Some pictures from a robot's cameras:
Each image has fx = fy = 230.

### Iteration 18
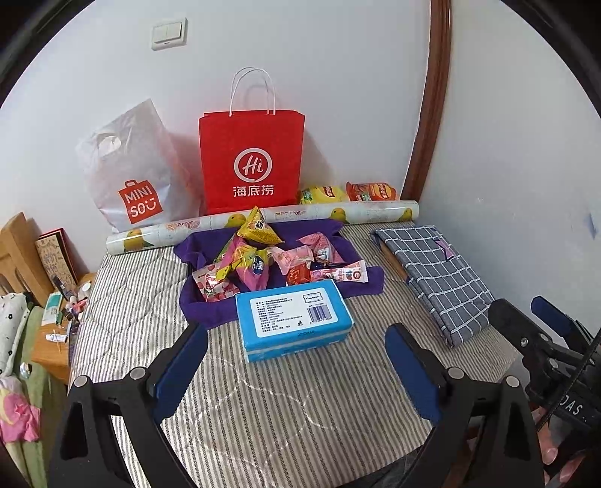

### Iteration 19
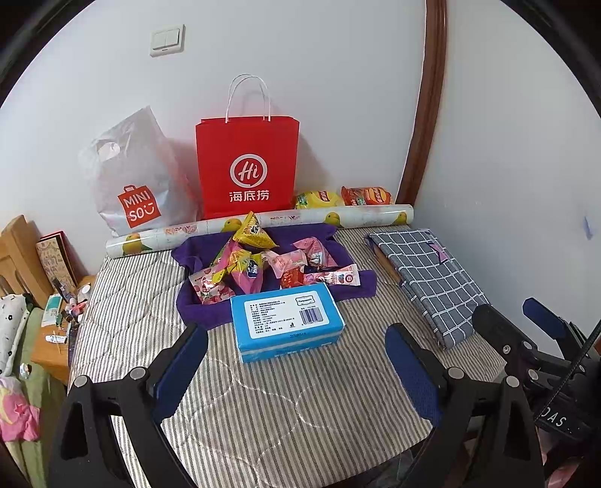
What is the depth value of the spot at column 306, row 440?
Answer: approx. 0.238 m
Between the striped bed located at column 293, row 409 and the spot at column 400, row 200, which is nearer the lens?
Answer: the striped bed located at column 293, row 409
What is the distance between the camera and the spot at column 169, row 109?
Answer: approx. 0.428 m
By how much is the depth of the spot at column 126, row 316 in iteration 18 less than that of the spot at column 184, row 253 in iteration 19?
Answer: 0.110 m
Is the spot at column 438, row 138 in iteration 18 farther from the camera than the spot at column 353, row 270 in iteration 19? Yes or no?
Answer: yes
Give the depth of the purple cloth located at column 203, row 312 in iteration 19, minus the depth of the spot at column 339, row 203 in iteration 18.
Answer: -0.231 m
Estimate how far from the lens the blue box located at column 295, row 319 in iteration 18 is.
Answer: approx. 0.310 m
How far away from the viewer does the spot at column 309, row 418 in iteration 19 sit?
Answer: approx. 0.264 m
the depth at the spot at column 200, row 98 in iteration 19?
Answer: approx. 0.441 m
